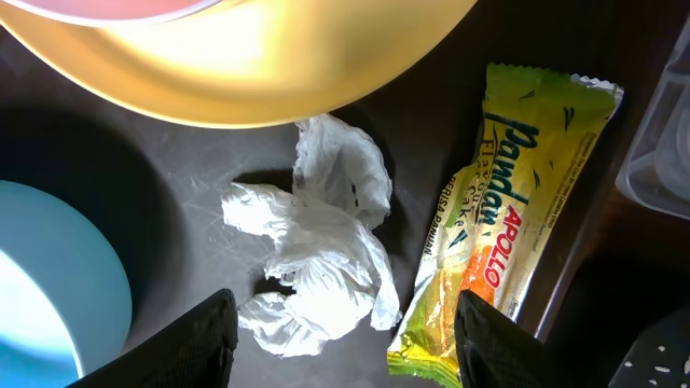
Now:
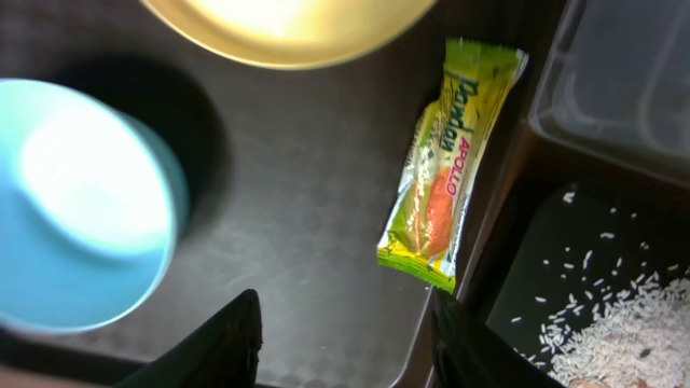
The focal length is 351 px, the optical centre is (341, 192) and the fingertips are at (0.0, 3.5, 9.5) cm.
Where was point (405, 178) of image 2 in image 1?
[425, 268]
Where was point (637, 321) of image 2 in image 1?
out of view
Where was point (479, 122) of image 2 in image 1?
[538, 191]
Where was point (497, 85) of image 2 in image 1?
[573, 142]
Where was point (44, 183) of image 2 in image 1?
out of view
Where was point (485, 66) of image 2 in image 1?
[550, 104]
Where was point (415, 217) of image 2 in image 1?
[440, 310]
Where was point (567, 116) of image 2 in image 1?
[680, 177]
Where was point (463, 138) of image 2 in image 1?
[511, 209]
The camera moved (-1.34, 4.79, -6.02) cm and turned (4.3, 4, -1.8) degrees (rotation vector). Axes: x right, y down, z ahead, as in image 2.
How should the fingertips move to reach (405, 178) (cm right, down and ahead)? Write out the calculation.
Match in image 1: (425, 268)
Lens distortion: small
With the camera's turn undone = (425, 268) rotated by (-4.3, -4, 1.8) degrees = (398, 297)
Shift in y = 297 - 178 = 119 px
Pixels from centre = 297 - 192 = 105 px
Depth = (focal length × move down - pixels from centre × move ahead) / shift = (351 × 4.79 - 105 × (-6.02)) / 119 = (1681.29 - (-632.1)) / 119 = 2313.39 / 119 = 19.4 cm
Right of the camera = (x - centre x) × depth / focal length = (405 - 341) × 19.4 / 351 = 3.5 cm
Down from the camera = (y - centre y) × depth / focal length = (178 - 192) × 19.4 / 351 = -0.8 cm
From the fingertips = (right, down, depth) - fingertips = (3.5, -0.8, 19.4) - (0.0, 3.5, 9.5) = (3.5, -4.3, 9.9) cm
Between the fingers? no
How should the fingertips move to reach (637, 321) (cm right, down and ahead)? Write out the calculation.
Match in image 1: out of view, so can't triangulate
Depth by eye ≈ 22.5 cm
Right of the camera ≈ 19.2 cm
Down from the camera ≈ 8.4 cm
From the fingertips = (right, down, depth) - fingertips = (19.2, 8.4, 22.5) - (0.0, 3.5, 9.5) = (19.2, 4.9, 13.0) cm
Between the fingers? no
